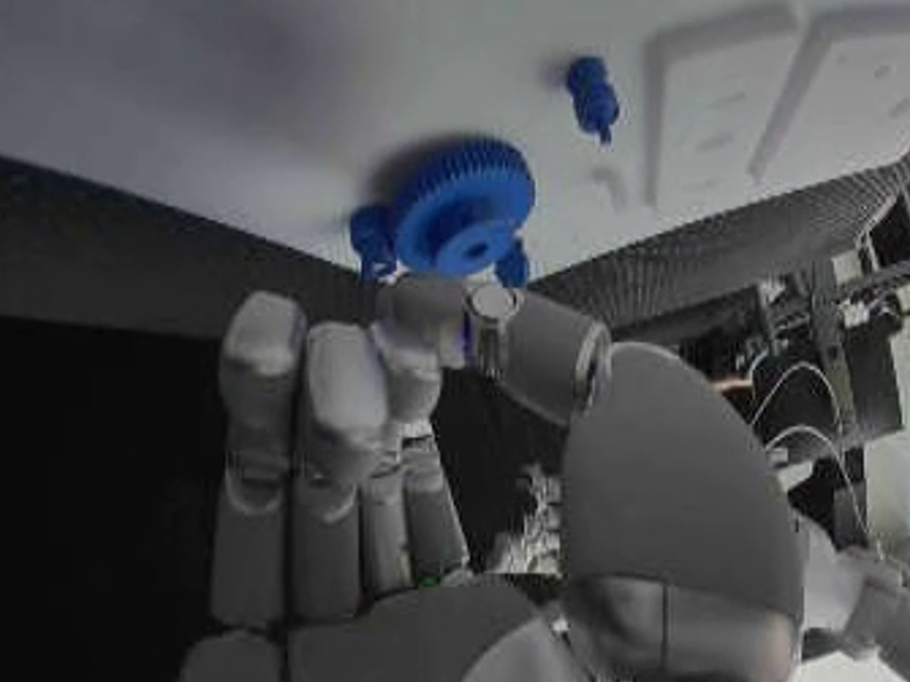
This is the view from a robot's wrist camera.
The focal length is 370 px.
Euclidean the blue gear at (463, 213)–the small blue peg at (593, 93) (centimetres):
5.7
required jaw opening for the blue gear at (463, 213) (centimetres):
5.6
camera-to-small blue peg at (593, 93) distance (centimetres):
9.3
